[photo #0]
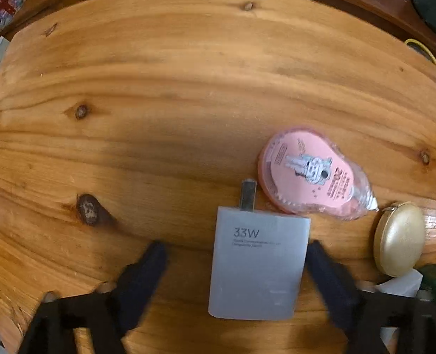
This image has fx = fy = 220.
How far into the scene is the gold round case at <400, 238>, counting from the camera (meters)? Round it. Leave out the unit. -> 0.10
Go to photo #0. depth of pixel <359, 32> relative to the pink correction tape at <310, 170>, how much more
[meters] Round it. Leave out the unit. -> 0.02
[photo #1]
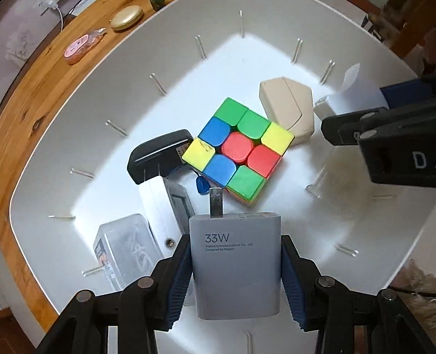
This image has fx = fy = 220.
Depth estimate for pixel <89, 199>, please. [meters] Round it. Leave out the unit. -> 0.20
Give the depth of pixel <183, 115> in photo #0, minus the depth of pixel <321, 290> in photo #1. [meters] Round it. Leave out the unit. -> 0.06
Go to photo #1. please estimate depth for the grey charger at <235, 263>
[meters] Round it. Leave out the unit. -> 0.09
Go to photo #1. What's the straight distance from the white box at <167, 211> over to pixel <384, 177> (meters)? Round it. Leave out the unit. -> 0.12
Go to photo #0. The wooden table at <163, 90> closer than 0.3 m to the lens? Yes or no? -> Yes
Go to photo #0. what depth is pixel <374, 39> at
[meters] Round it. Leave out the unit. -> 0.12
